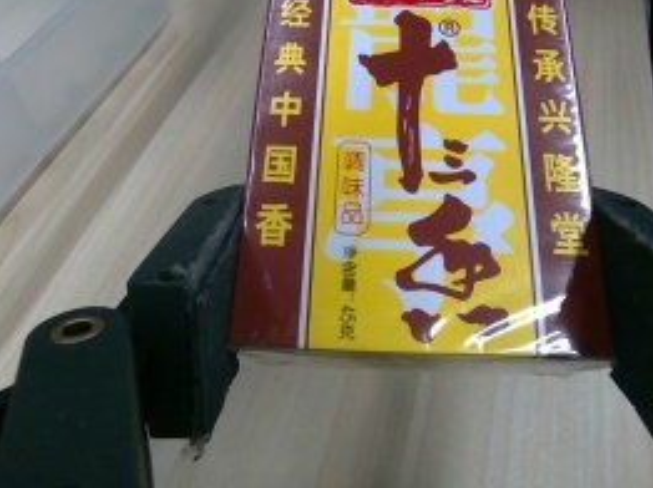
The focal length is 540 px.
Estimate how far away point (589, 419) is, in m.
0.166
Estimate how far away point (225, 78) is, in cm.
24.6
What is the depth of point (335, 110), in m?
0.083
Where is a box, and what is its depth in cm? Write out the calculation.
Position in the image: (419, 245)
Opposite edges: (255, 129), (581, 129)
Size in pixels = 581 - 255 = 326 px
Physical size ~ 4.9 cm
Distance = focal length * physical size / size in pixels = 540 * 4.9 / 326 = 8.1 cm
